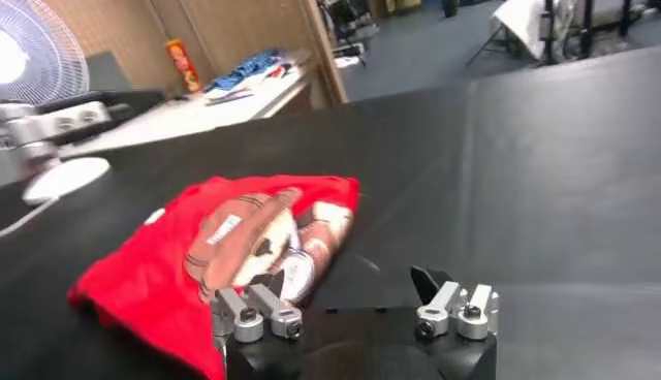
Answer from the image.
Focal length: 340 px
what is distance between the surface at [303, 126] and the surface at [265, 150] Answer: 0.103 metres
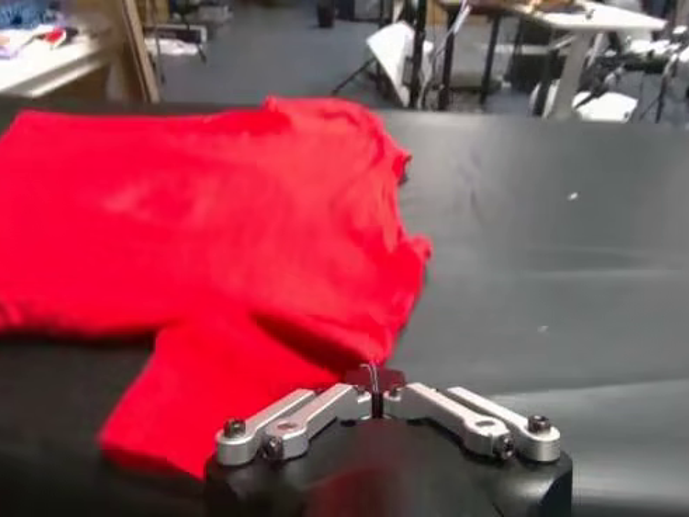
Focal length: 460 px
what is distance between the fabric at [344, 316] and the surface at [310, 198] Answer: 0.160 metres
